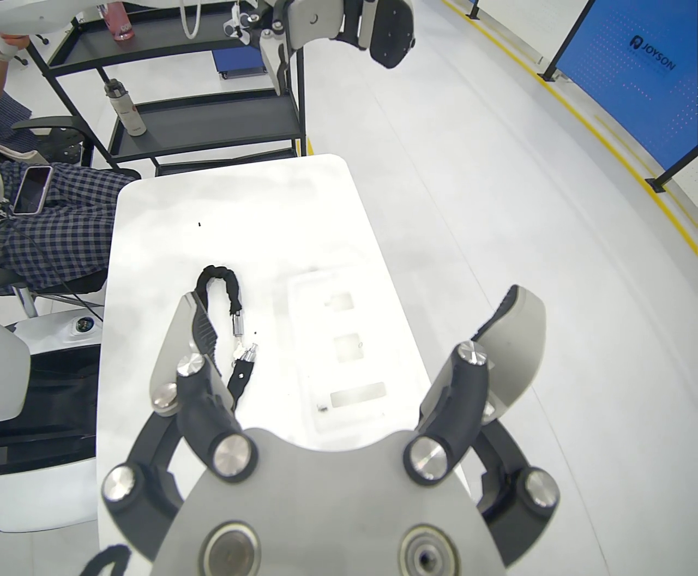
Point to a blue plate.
The camera can't see the blue plate from here.

What's the camera's distance to point (349, 445)?
~411 mm.

Is a black shelf cart in the frame? Yes or no?
Yes.

Measure how far point (276, 353) and point (238, 45) are from each other.
~953 mm.

